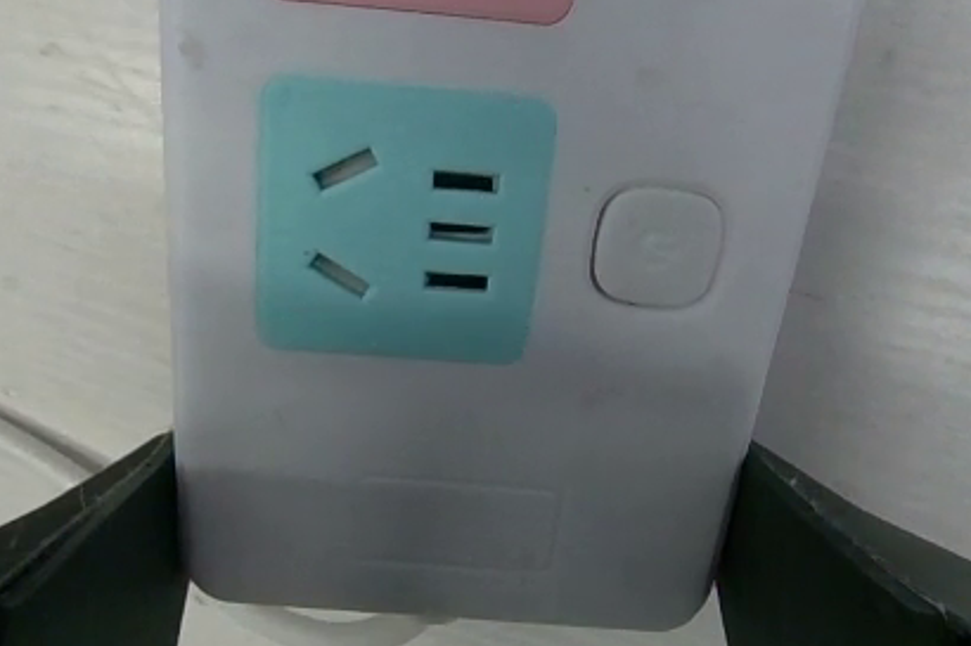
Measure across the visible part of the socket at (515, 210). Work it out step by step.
Physical span ~ 7.6 cm
Opposite edges: (171, 210), (808, 210)
Apparent span = 808 - 171 = 637 px
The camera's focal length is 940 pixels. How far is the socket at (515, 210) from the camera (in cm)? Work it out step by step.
Depth = focal length * physical span / apparent span = 940 * 7.6 / 637 = 11.2 cm
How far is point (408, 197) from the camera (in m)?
0.110
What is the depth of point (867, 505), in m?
0.153
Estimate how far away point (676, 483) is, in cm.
12.3
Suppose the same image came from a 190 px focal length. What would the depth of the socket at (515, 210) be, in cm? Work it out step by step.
Depth = focal length * physical span / apparent span = 190 * 7.6 / 637 = 2.3 cm
